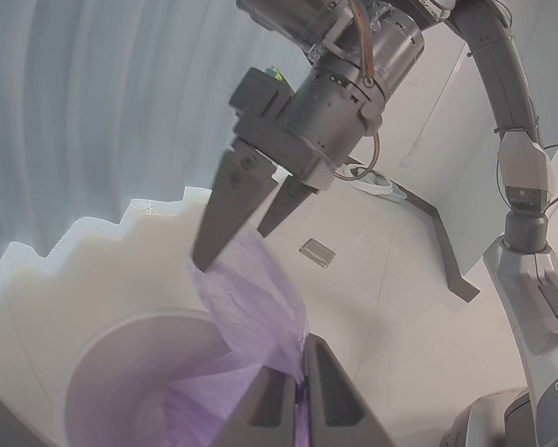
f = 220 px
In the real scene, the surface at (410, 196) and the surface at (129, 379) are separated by 2.02 m, point to point.
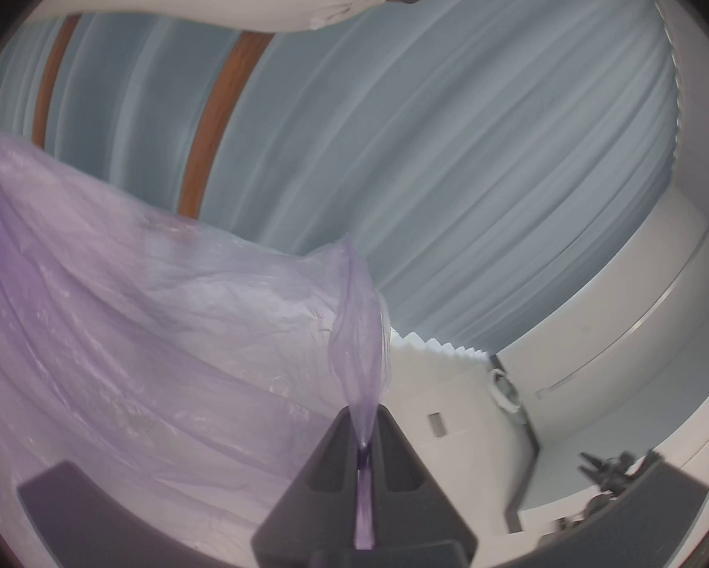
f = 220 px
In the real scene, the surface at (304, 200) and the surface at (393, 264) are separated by 0.35 m, point to point.
